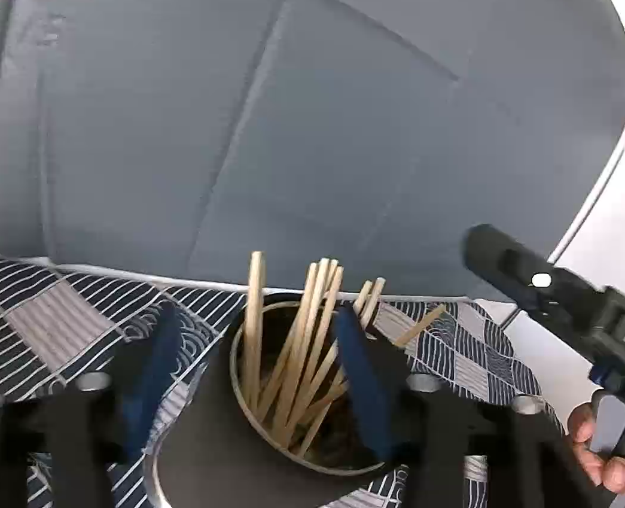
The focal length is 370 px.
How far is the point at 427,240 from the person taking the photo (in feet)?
1.61

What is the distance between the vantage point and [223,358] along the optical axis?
148 millimetres

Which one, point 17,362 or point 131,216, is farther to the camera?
point 131,216

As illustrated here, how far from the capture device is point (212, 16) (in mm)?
215

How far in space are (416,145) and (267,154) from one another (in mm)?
164

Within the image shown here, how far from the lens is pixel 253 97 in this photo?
10.64 inches

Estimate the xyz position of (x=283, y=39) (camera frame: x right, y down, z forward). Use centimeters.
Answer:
(-1.7, -16.2, 24.6)

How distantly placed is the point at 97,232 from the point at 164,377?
0.872 ft

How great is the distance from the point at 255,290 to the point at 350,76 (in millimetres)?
216

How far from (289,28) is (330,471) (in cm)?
28.1

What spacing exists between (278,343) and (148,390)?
119mm

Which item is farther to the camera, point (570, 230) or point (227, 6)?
point (570, 230)

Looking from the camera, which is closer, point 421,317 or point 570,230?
point 421,317

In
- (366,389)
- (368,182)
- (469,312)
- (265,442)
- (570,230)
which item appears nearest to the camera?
(366,389)

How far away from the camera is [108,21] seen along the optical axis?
0.19m

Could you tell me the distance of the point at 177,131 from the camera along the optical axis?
266mm

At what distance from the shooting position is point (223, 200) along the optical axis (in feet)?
1.08

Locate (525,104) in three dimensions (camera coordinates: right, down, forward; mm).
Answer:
(287, -183, 394)

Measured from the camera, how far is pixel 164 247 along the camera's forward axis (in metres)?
0.34

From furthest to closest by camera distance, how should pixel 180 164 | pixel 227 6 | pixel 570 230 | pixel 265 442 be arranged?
pixel 570 230 → pixel 180 164 → pixel 227 6 → pixel 265 442

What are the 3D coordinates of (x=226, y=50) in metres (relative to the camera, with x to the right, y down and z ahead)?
(-0.060, -0.150, 0.236)

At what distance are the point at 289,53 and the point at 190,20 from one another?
81 millimetres

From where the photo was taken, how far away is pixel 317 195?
1.197ft
